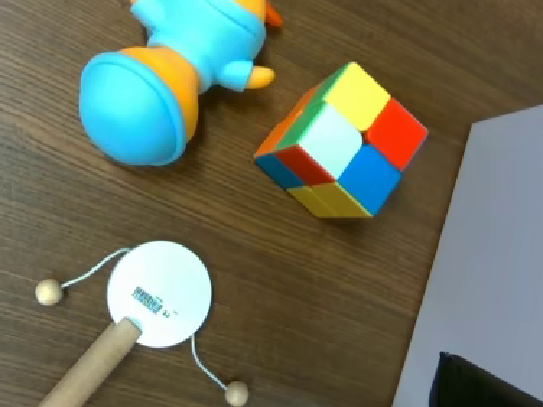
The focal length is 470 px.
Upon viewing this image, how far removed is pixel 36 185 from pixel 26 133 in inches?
0.97

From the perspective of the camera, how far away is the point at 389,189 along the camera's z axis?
218mm

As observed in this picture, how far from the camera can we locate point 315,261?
0.26 m

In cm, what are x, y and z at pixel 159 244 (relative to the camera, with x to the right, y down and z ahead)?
(-5.3, 2.0, 21.7)

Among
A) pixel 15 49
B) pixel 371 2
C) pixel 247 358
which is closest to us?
pixel 15 49

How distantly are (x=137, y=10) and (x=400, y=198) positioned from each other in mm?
175

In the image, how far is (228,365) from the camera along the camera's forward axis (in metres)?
0.24

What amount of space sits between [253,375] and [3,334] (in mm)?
123

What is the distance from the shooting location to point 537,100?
0.33 m

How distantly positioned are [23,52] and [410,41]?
0.708 feet

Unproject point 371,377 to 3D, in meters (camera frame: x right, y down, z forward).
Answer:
(0.055, 0.097, 0.267)

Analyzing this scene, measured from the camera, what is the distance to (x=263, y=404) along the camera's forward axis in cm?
24.2

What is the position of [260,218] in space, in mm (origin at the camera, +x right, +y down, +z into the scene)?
(-6, 8, 248)

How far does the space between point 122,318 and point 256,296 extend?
71mm

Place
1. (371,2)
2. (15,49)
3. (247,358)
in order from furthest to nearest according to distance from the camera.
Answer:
(371,2) → (247,358) → (15,49)

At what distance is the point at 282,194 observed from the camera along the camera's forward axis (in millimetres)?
253

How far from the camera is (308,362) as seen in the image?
25.3 cm

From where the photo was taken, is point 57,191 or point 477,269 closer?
point 57,191

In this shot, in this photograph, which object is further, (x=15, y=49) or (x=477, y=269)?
(x=477, y=269)

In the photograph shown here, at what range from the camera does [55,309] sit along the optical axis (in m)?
0.20

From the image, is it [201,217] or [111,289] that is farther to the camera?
[201,217]

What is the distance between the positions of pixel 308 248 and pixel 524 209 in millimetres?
105

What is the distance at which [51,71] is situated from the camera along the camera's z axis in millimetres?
211
